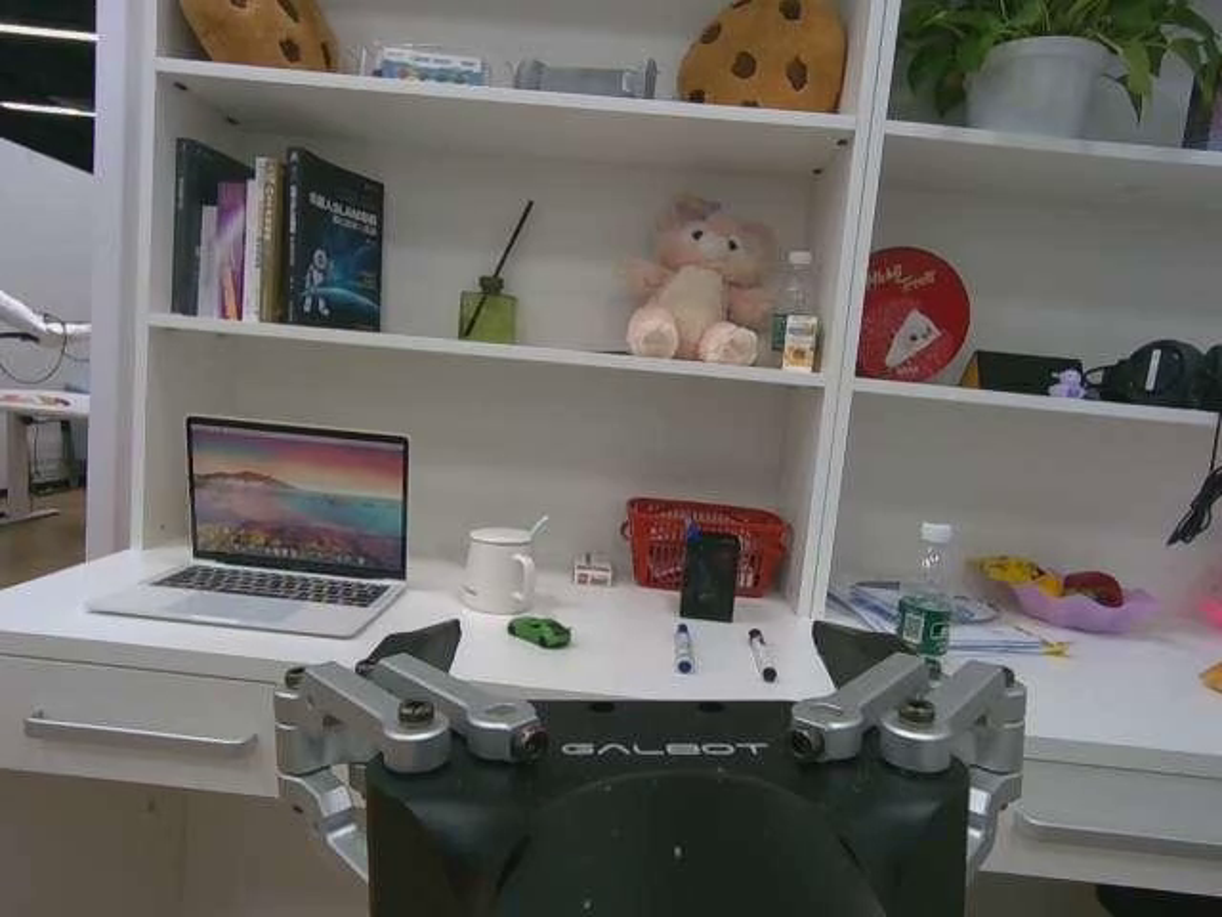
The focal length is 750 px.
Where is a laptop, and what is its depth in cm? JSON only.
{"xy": [298, 507], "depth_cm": 96.1}
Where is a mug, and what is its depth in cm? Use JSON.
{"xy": [499, 583], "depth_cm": 91.7}
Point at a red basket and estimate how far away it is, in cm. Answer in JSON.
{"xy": [655, 524], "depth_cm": 107.4}
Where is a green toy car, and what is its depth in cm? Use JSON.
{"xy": [541, 631], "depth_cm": 82.6}
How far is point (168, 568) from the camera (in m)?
0.982
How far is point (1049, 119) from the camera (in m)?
0.976
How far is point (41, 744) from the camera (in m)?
0.735
